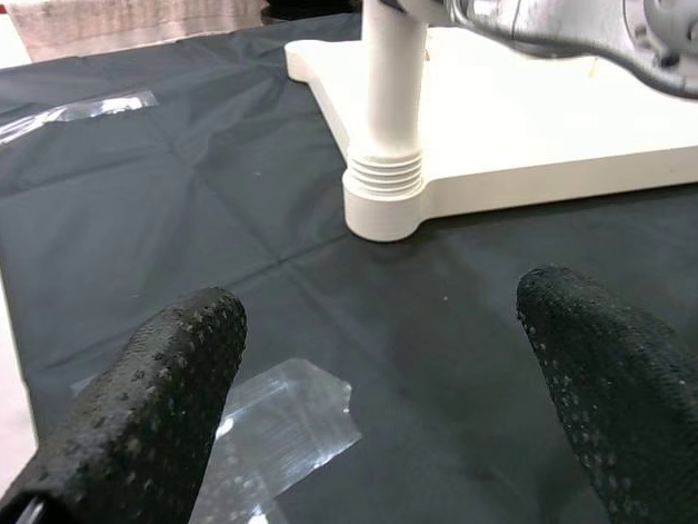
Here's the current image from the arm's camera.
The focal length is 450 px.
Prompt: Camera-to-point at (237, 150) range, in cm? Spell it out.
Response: thirty-nine centimetres

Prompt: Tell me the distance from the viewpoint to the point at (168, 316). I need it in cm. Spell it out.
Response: eight centimetres

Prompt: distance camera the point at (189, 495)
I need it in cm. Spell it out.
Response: seven centimetres

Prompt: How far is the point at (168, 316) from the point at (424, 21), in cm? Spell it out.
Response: nineteen centimetres

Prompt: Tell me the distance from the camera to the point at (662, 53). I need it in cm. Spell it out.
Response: thirteen centimetres

